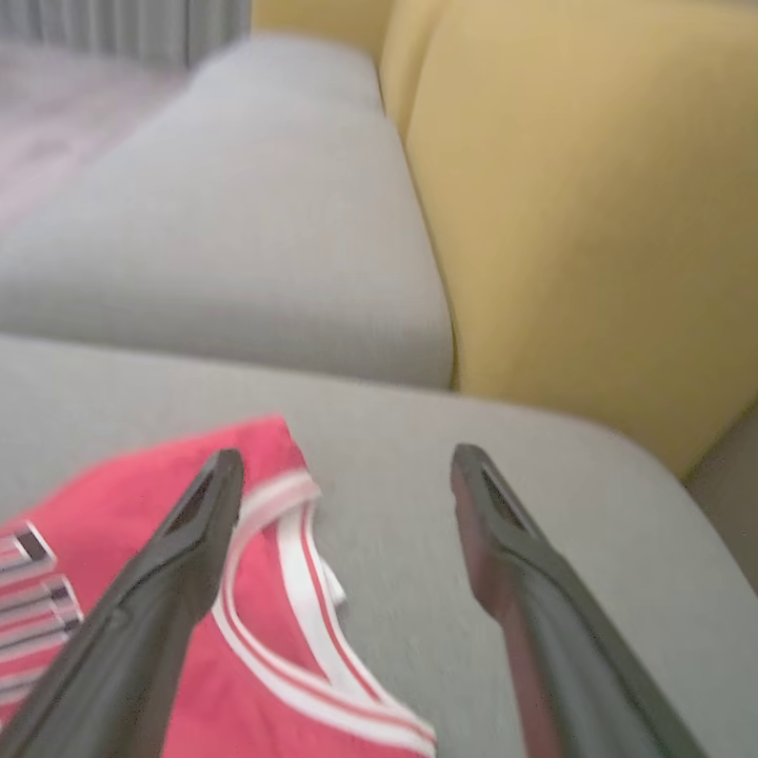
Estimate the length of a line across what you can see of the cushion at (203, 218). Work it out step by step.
True span: about 50.4 cm
Opposite edges: (52, 199), (429, 247)
Span in pixels = sqrt((429 - 52)^2 + (247 - 199)^2) = 380 px
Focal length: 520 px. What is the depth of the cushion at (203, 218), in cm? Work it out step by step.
Depth = focal length * true span / span in pixels = 520 * 50.4 / 380 = 69.0 cm
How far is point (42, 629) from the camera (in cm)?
22.6
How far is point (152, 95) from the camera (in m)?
2.492
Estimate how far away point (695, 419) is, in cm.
58.9
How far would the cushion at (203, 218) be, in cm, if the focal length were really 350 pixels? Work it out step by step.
Depth = focal length * true span / span in pixels = 350 * 50.4 / 380 = 46.4 cm
